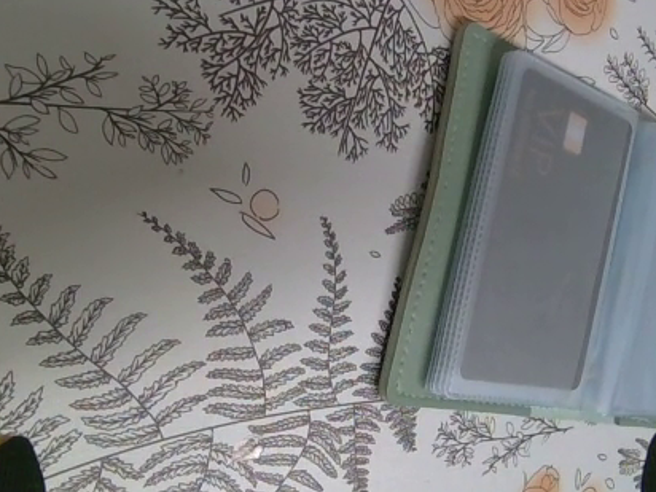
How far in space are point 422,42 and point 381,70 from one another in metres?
0.016

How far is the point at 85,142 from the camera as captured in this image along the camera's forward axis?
12.3cm

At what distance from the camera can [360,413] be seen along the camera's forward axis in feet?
0.537

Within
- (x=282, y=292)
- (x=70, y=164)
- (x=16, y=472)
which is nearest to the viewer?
(x=16, y=472)

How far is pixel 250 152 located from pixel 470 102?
0.062 m

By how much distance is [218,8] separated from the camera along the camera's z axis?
13.4 centimetres

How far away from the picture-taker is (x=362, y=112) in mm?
155

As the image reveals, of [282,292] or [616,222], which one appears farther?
[616,222]

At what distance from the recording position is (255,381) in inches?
5.79

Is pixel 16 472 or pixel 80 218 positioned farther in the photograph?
pixel 80 218

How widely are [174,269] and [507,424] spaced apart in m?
0.117

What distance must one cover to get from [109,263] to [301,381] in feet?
0.181

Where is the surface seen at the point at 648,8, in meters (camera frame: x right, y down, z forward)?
(0.109, -0.081, 0.208)

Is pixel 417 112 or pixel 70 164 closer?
pixel 70 164

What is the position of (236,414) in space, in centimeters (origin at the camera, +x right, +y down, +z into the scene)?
(-2.1, 3.9, 14.6)

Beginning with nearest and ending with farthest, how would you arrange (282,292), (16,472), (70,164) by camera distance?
1. (16,472)
2. (70,164)
3. (282,292)

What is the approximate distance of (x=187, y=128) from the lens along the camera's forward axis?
13.3 centimetres

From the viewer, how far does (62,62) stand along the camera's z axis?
0.120 meters

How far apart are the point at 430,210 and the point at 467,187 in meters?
0.013

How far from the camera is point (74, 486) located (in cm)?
12.9

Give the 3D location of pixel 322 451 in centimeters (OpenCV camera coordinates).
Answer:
(-0.1, 5.2, 15.8)

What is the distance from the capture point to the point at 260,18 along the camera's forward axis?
139mm
